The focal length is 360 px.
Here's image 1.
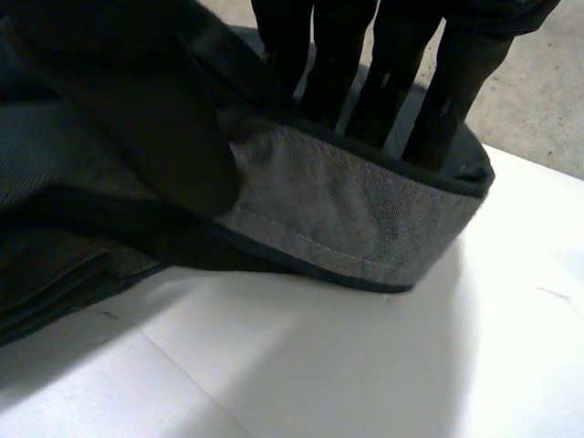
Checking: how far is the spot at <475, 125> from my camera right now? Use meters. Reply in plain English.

Close to 0.497m.

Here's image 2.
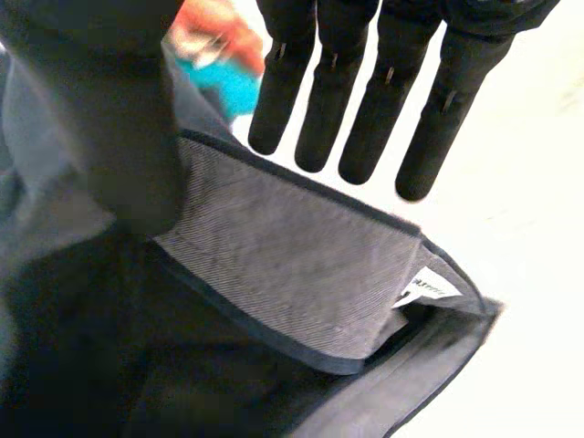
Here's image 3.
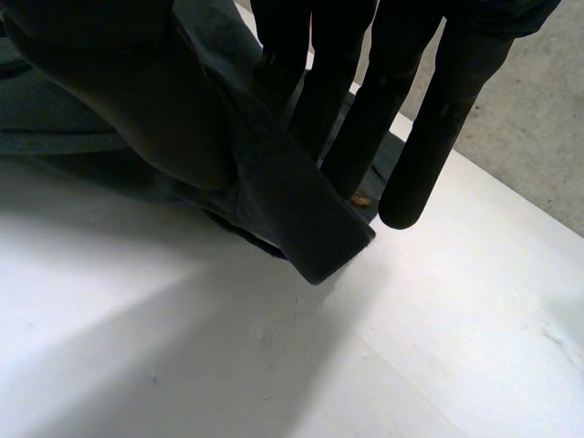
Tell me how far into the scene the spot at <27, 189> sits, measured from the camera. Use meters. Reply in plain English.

I'd say 0.180m.

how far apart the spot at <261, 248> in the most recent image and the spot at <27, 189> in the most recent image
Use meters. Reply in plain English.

Close to 0.126m.

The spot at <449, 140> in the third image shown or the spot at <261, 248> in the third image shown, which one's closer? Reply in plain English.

The spot at <449, 140> in the third image shown is the nearer one.

